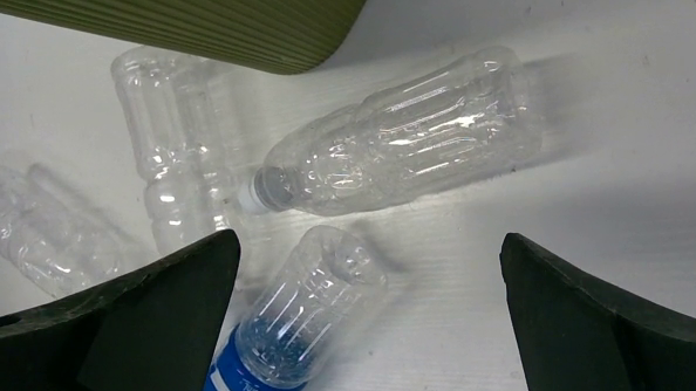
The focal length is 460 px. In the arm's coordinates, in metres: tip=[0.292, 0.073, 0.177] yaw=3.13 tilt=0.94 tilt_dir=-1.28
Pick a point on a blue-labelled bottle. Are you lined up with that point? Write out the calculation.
Blue-labelled bottle: pixel (287, 345)
Going straight down, the gripper lands at: (474, 215)
Error right in the image: about -0.108 m
Error up in the image: about -0.083 m
Image right, in the arm's axes = (cos(yaw), sin(yaw)) = (cos(3.13), sin(3.13)) = (-1.000, 0.012)
Image up, in the arm's axes = (-sin(yaw), cos(yaw)) = (-0.012, -1.000)
Move = error right * image right + error up * image up = -0.108 * (-1.000, 0.012) + (-0.083) * (-0.012, -1.000) = (0.109, 0.082) m
Target = tip + move = (0.292, 0.073) + (0.109, 0.082) = (0.401, 0.155) m
Length of the move = sqrt(0.109^2 + 0.082^2) = 0.136 m
Lined up (within 0.02 m)? 0.136 >= 0.02, so no
